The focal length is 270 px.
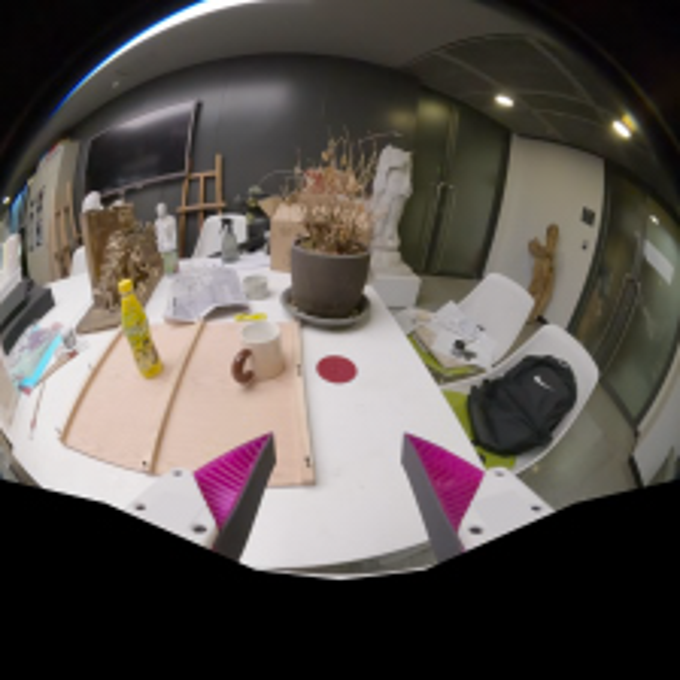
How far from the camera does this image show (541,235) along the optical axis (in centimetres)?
255.3

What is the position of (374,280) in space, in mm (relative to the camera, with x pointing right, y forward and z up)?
(308, 2333, 523)

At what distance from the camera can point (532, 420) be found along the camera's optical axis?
0.684 meters

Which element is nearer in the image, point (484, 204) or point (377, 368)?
point (377, 368)

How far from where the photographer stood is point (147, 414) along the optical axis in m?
0.404

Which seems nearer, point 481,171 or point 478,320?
point 478,320

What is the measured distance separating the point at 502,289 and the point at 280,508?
1.414 metres

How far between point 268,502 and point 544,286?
3571 millimetres

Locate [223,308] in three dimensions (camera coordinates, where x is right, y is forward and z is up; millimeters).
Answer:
(-364, 765, 96)

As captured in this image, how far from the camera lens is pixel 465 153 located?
2.512 m

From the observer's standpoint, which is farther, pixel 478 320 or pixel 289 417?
pixel 478 320

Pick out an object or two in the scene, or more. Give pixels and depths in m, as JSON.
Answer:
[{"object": "big plant pot", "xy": [329, 283], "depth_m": 0.669}, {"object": "wooden board", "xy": [168, 411], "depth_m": 0.421}, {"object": "white papers", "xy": [207, 292], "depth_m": 0.819}, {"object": "tall yellow bottle", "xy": [138, 329], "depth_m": 0.417}, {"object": "black bag", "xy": [517, 402], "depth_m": 0.763}]

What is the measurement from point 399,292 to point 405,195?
931 mm

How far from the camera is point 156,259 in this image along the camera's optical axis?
0.907m

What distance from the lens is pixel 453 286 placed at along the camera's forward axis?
3.353 metres

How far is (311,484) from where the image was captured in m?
0.366

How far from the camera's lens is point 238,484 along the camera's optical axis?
0.098m

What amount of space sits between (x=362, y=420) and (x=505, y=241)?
4.029 meters
